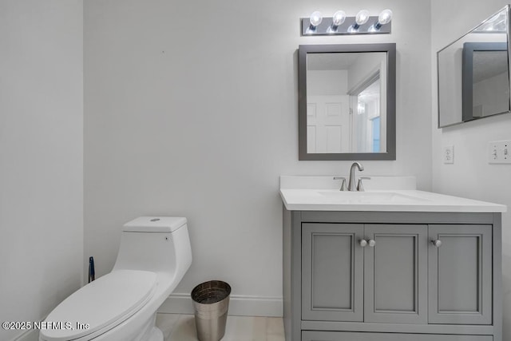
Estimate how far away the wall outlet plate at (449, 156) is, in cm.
137.5
